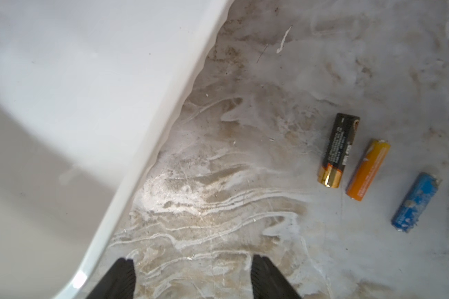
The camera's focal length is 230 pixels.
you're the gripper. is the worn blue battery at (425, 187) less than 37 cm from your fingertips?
yep
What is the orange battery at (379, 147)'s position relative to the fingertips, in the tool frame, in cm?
right 12.7 / up 1.0 / forward 7.9
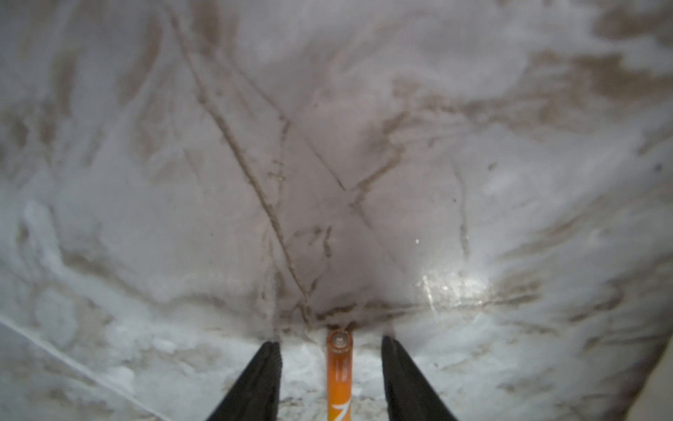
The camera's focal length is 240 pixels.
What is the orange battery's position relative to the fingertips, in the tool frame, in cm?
right 0.3 / up 0.9 / back 0.1
